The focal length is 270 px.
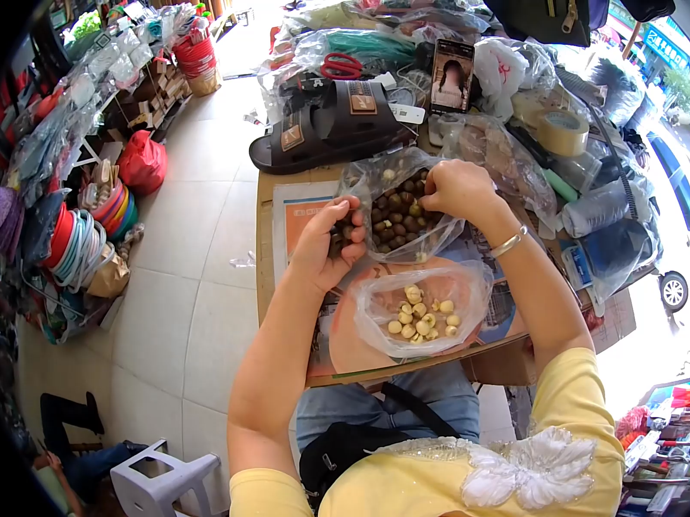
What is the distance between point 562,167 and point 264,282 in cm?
59.6

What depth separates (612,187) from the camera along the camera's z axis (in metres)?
0.299

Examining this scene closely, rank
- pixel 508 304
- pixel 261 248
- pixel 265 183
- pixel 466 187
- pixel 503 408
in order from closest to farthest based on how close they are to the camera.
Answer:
pixel 466 187 < pixel 508 304 < pixel 261 248 < pixel 265 183 < pixel 503 408

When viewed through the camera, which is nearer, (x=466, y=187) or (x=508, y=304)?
(x=466, y=187)

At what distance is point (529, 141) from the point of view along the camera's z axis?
378mm

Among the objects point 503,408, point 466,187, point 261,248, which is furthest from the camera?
point 503,408

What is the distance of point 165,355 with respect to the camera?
101.7cm

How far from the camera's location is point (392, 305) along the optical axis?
33.0 cm

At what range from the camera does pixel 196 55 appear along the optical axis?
4.603 ft

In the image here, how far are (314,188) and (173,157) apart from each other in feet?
5.488

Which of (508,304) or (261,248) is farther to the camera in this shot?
(261,248)

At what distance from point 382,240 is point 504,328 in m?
0.213

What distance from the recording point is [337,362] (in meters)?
0.310

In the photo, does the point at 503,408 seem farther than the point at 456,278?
Yes

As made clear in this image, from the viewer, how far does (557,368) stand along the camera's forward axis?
204 mm

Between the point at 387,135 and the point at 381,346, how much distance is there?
0.312m

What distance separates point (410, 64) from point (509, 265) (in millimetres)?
487

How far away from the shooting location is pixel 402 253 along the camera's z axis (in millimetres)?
339

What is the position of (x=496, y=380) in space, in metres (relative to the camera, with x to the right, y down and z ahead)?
(0.410, 0.345, 0.590)

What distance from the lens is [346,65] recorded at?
40.2 centimetres

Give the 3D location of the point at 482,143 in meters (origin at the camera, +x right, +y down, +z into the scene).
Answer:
(0.222, -0.190, 0.362)

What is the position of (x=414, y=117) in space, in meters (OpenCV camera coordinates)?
(0.103, -0.217, 0.355)

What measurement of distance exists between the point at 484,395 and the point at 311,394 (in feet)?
2.825
